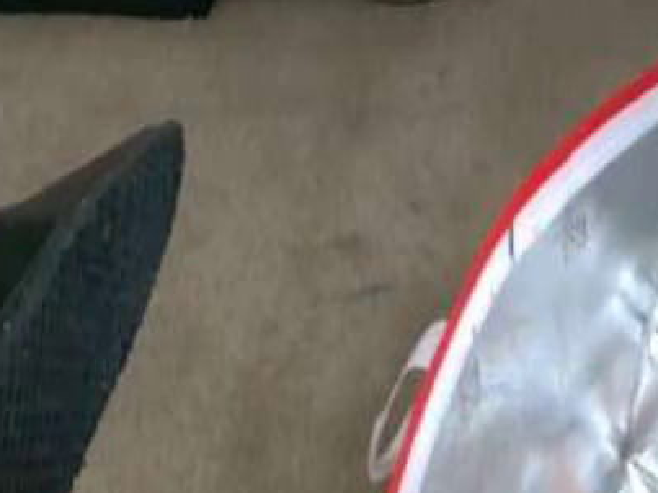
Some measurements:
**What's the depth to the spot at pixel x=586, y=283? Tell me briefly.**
About 40.1 centimetres.

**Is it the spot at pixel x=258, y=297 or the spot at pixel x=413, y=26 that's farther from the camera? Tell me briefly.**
The spot at pixel x=413, y=26, by depth.

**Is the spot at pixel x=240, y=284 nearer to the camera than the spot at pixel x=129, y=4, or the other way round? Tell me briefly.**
The spot at pixel x=240, y=284, by the look of it.

